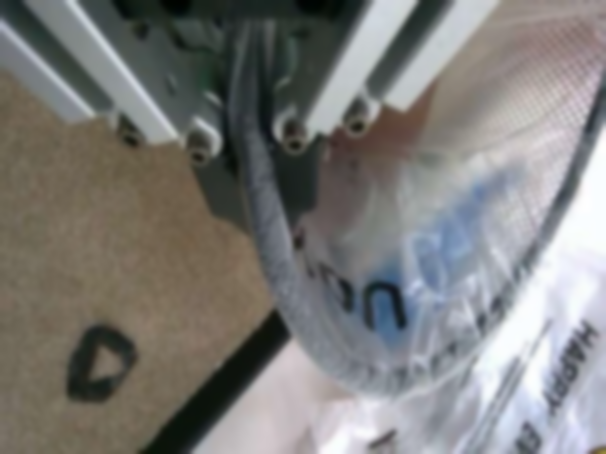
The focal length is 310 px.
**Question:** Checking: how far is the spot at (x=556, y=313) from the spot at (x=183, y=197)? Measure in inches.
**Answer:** about 15.2in

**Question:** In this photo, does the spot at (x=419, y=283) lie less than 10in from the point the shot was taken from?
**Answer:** yes

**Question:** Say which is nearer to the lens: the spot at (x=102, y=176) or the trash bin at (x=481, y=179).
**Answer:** the trash bin at (x=481, y=179)

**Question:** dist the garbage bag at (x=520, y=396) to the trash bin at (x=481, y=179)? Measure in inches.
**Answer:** about 6.6in

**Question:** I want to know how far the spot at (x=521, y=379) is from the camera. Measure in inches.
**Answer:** about 10.7in

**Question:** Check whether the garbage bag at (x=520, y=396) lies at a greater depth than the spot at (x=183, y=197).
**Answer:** no

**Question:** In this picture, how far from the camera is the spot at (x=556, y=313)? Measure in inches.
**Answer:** about 11.2in

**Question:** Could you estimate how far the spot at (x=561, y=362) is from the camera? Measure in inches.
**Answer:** about 10.5in

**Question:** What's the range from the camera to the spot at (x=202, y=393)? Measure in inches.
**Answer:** about 15.8in

